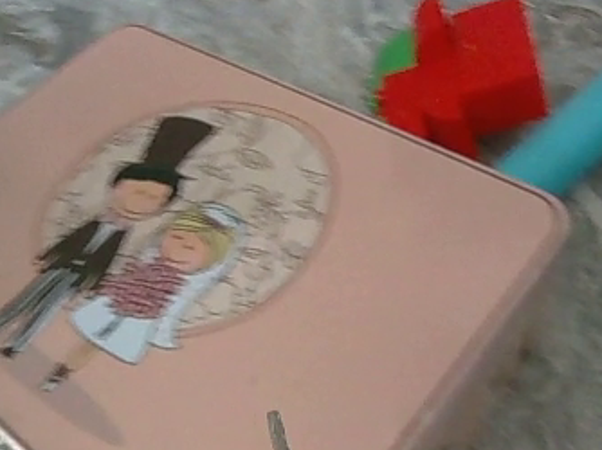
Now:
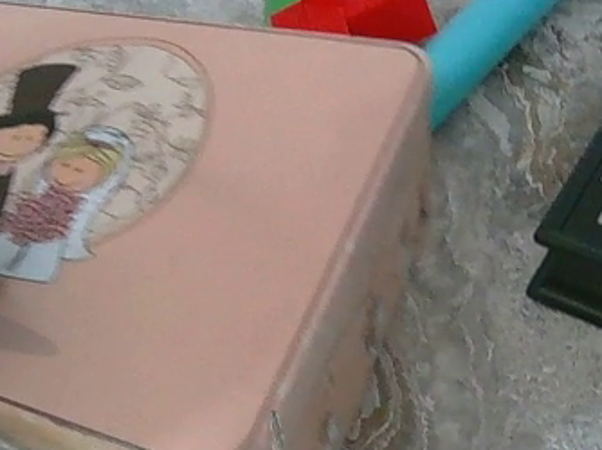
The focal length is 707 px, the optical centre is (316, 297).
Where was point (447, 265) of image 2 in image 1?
[534, 358]
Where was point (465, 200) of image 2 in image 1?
[559, 291]
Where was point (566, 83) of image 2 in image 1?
out of view
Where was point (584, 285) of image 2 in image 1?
out of view
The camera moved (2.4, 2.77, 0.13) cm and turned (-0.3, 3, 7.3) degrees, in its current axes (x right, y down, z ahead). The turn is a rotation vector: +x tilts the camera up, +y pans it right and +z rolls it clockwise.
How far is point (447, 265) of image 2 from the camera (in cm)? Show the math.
Match in image 1: (534, 358)
Lens distortion: small
With the camera's turn undone = (534, 358) rotated by (0.3, -3, -7.3) degrees = (500, 328)
Parallax in y = 328 - 265 = 63 px
Pixels from centre = 328 - 297 = 31 px
Depth = (focal length · move down - pixels from centre · move ahead) / parallax = (707 · 2.77 - 31 · 0.13) / 63 = (1958.39 - 4.03) / 63 = 1954.36 / 63 = 31.0 cm
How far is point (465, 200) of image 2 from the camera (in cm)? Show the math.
Match in image 1: (559, 291)
Lens distortion: small
With the camera's turn undone = (559, 291) rotated by (0.3, -3, -7.3) degrees = (516, 259)
Parallax in y = 259 - 200 = 59 px
Pixels from centre = 259 - 297 = -38 px
Depth = (focal length · move down - pixels from centre · move ahead) / parallax = (707 · 2.77 - (-38) · 0.13) / 59 = (1958.39 - (-4.94)) / 59 = 1963.33 / 59 = 33.3 cm
